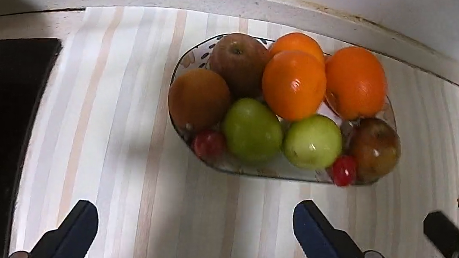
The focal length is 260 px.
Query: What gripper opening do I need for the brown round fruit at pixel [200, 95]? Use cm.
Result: 5.5 centimetres
